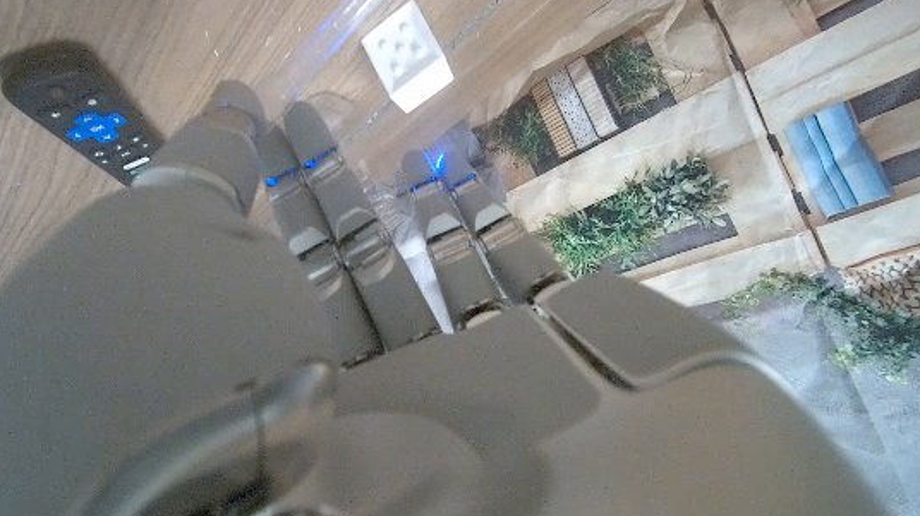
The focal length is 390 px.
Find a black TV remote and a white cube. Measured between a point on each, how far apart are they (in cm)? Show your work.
Black TV remote: at (83, 117), depth ≈ 20.8 cm
White cube: at (407, 55), depth ≈ 31.0 cm
Offset in the image plane ≈ 19.0 cm
Depth offset = 31.0 - 20.8 = 10.2 cm
Distance = sqrt(offset in the image plane^2 + depth offset^2) = sqrt(19.0^2 + 10.2^2) = 21.6 cm
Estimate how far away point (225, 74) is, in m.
0.27
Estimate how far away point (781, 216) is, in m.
0.50
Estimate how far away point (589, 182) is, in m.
0.60
